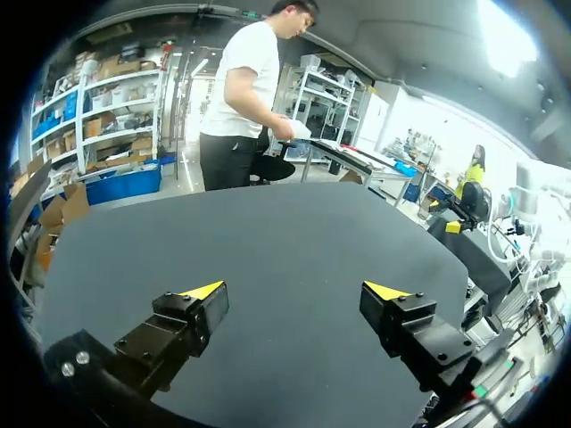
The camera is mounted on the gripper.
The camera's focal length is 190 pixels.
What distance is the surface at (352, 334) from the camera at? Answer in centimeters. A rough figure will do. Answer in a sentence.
The range from the camera to the surface at (352, 334) is 25 centimeters.
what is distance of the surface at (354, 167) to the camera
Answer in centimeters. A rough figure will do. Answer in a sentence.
The depth of the surface at (354, 167) is 142 centimeters.
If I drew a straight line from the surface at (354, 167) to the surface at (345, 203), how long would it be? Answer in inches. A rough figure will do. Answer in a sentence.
The Euclidean distance from the surface at (354, 167) to the surface at (345, 203) measures 36 inches.
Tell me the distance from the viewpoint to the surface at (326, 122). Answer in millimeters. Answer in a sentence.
The camera is separated from the surface at (326, 122) by 3170 millimeters.
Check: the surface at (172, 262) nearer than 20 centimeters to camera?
no
